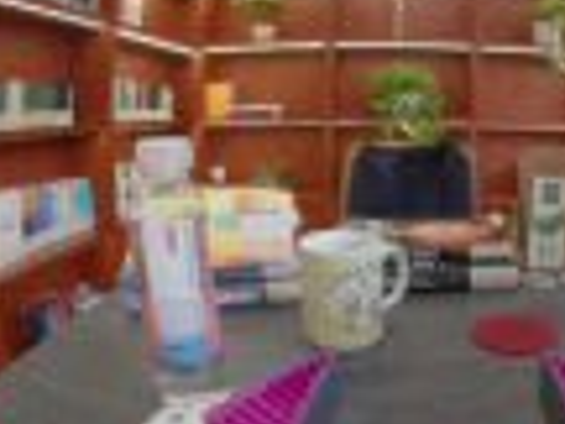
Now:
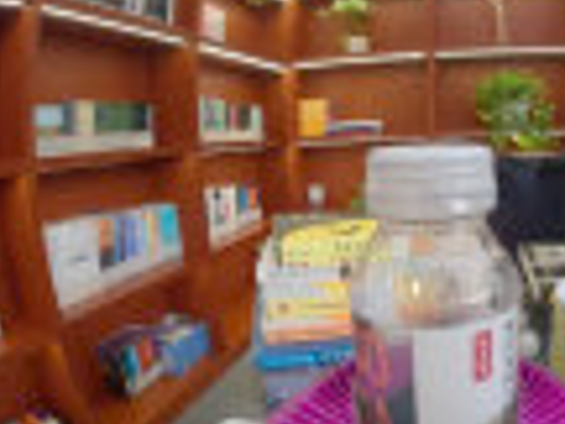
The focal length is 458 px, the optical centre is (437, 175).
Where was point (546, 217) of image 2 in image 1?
[400, 199]
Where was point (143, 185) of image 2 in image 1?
[62, 161]
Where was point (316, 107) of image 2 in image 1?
[222, 90]
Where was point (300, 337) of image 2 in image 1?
hidden
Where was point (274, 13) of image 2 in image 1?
out of view
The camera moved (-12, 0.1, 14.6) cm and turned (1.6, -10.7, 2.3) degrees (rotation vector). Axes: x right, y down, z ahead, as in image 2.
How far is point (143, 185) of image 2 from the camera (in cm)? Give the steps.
In image 1: (62, 161)
Lens distortion: too large to triangulate
Estimated depth ~ 160.0 cm
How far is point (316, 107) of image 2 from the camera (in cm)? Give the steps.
In image 1: (222, 90)
Lens distortion: too large to triangulate
Estimated depth ~ 256.2 cm
